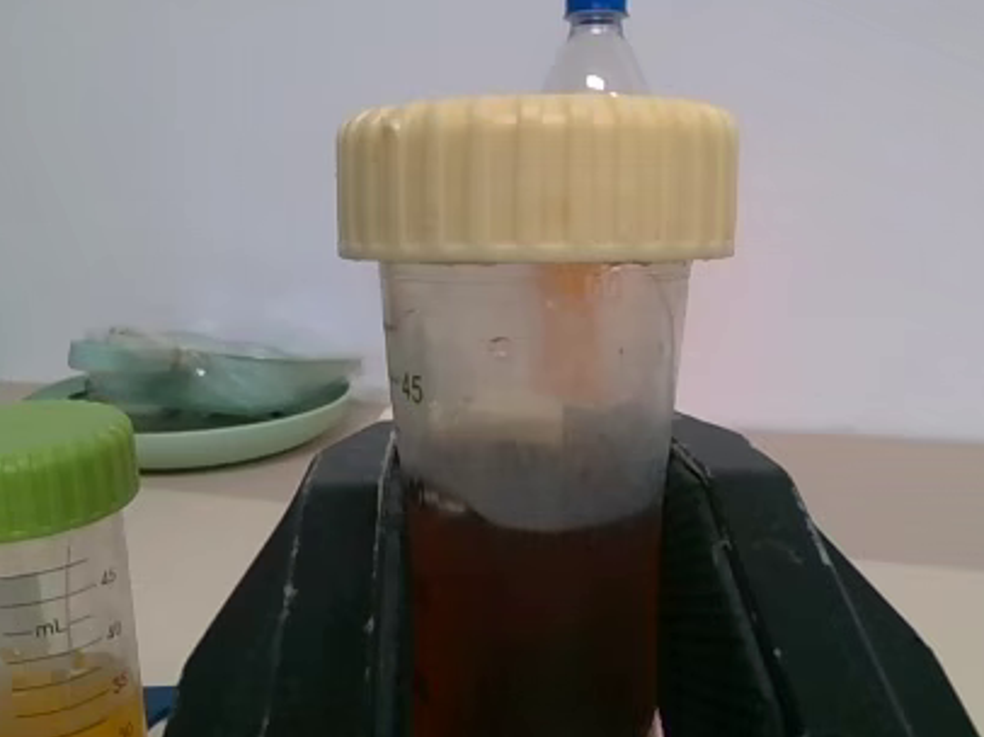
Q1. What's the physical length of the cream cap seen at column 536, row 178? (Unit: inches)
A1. Approximately 1.3 in

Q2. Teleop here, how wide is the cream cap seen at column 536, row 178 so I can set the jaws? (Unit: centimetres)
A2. Approximately 1.2 cm

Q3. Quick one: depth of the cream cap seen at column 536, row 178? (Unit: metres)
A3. Approximately 0.069 m

